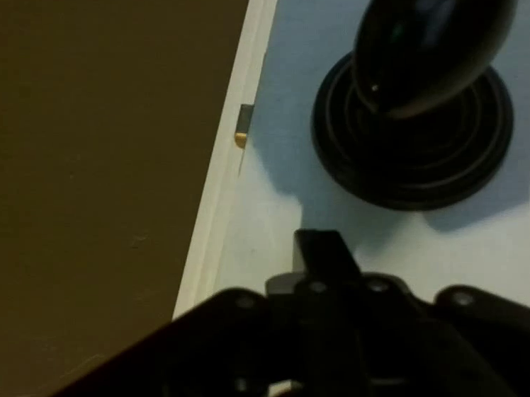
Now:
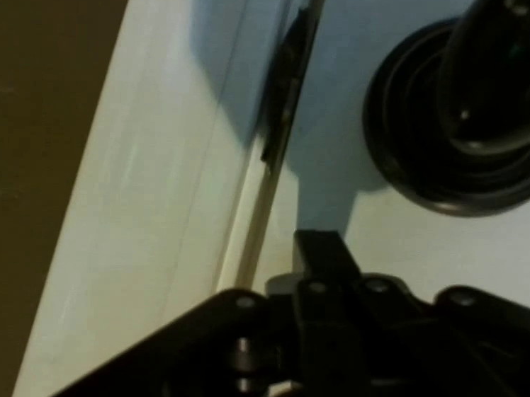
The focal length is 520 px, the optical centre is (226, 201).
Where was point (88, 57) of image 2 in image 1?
[185, 208]
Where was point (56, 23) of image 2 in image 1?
[166, 191]
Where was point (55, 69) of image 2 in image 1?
[166, 218]
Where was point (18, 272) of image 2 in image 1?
hidden
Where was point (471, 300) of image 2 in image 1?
on the gripper
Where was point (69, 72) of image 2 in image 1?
[174, 218]
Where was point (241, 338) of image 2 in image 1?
on the gripper
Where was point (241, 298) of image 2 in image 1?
on the gripper
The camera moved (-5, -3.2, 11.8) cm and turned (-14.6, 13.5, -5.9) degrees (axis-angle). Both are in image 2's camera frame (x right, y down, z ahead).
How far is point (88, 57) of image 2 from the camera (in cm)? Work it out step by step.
In image 1: (185, 208)
Lens distortion: small
Without the rotation = (185, 208) rotated by (14.6, -13.5, 5.9) degrees = (60, 58)
Disparity in x = 60 - 88 = -28 px
Pixels from centre = 60 - 226 = -166 px
Depth = (focal length * move right - pixels from centre * move ahead) / disparity = (520 * (-5) - (-166) * 11.8) / (-28) = (-2600 - (-1958.8)) / (-28) = -641.2 / (-28) = 22.9 cm
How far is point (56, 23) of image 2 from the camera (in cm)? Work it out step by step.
In image 1: (166, 191)
Lens distortion: small
Without the rotation = (166, 191) rotated by (14.6, -13.5, 5.9) degrees = (39, 36)
Disparity in x = 39 - 56 = -17 px
Pixels from centre = 39 - 226 = -187 px
Depth = (focal length * move right - pixels from centre * move ahead) / disparity = (520 * (-5) - (-187) * 11.8) / (-17) = (-2600 - (-2206.6)) / (-17) = -393.4 / (-17) = 23.1 cm
